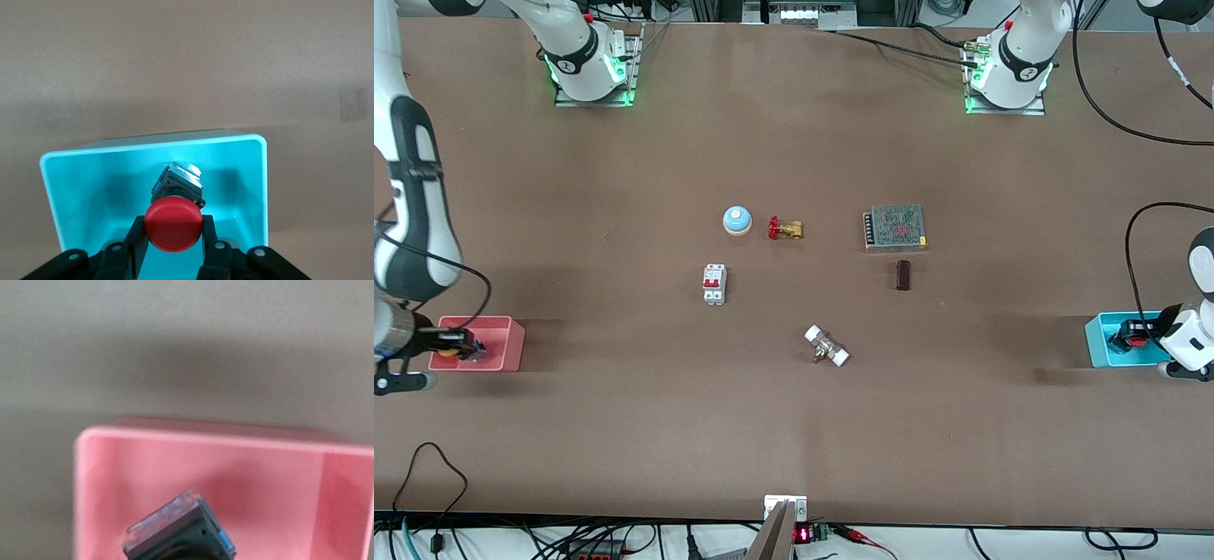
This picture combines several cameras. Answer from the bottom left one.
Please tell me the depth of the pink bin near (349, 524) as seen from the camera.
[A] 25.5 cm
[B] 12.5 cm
[A] 25.5 cm
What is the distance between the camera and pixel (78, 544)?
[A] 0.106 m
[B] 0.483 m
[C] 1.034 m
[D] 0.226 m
[D] 0.226 m
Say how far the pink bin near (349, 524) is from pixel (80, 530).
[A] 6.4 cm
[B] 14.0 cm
[B] 14.0 cm
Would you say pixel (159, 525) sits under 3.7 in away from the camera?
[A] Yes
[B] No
[B] No
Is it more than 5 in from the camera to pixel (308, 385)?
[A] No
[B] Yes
[B] Yes
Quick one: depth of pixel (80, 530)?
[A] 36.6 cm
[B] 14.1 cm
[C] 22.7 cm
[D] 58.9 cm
[C] 22.7 cm
